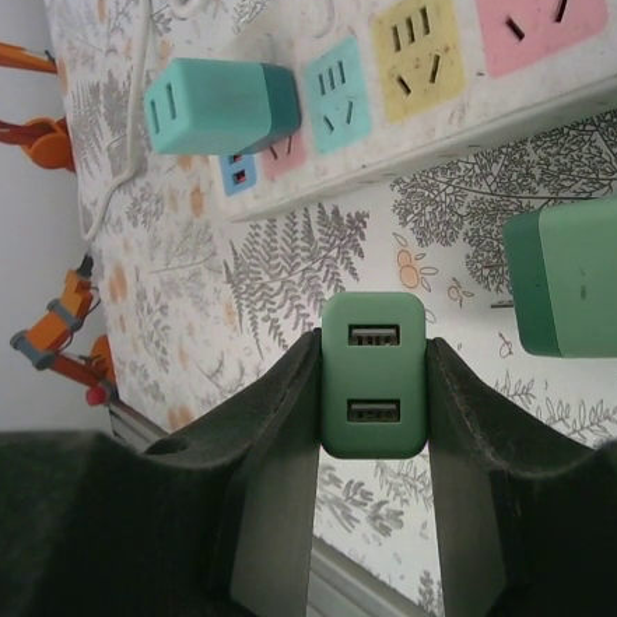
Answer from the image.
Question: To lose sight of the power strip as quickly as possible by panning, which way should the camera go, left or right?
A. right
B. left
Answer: B

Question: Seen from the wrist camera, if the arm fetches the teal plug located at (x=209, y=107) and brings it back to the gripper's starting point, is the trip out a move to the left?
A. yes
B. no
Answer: A

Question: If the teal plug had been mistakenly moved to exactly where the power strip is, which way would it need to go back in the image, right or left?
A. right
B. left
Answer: B

